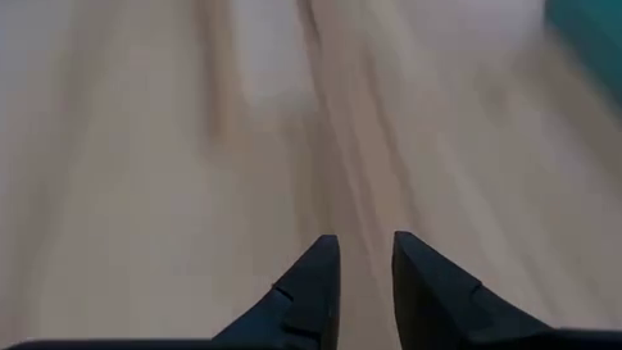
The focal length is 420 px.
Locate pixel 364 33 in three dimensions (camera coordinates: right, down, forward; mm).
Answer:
(34, -88, 261)

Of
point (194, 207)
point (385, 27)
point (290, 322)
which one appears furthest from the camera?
point (385, 27)

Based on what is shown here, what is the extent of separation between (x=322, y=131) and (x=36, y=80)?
18.1 cm

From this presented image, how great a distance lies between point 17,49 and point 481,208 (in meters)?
0.300

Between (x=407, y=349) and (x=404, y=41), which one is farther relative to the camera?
(x=404, y=41)

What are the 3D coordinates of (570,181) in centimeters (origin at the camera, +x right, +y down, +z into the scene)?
(11.5, 0.3, 18.3)

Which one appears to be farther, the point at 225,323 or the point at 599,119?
the point at 599,119

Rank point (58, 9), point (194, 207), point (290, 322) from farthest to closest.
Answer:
point (58, 9) → point (194, 207) → point (290, 322)

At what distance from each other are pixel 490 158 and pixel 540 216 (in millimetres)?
35

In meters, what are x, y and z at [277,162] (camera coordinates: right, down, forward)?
(-0.016, -0.006, 0.201)

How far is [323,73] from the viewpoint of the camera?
240 millimetres

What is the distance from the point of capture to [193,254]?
0.570 ft

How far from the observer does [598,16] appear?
0.205 metres

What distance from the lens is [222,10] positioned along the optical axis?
287 mm

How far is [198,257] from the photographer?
6.82 inches

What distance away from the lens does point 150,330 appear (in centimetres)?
15.6

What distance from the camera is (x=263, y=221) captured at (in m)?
0.182

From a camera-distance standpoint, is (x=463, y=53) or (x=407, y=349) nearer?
(x=407, y=349)

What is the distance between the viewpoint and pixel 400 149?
20.1cm

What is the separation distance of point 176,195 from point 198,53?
108 millimetres

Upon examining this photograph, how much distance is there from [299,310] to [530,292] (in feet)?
0.403

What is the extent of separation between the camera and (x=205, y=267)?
170 millimetres

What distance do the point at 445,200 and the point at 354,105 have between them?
0.072 m
